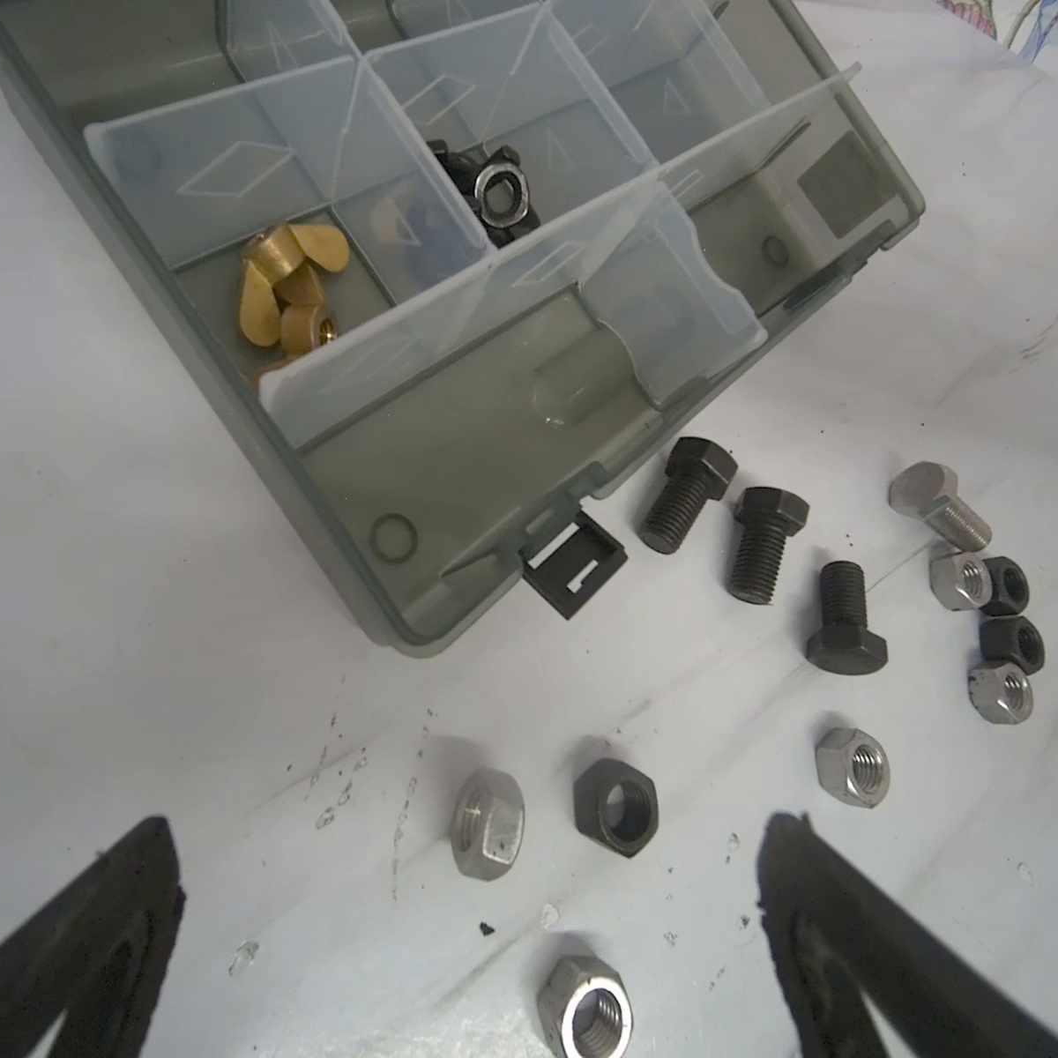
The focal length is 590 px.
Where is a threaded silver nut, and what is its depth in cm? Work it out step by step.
Position in the image: (853, 765)
Edges: (816, 767), (889, 767)
Size in pixels = 889 − 816 = 73 px
Physical size ≈ 2.8 cm
Distance from the camera = focal length × physical size ÷ size in pixels = 590 × 2.8 ÷ 73 = 22.6 cm
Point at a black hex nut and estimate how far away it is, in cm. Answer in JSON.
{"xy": [1011, 592], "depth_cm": 28.7}
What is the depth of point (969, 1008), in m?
0.059
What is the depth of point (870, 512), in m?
0.278
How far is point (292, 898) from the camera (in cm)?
16.0
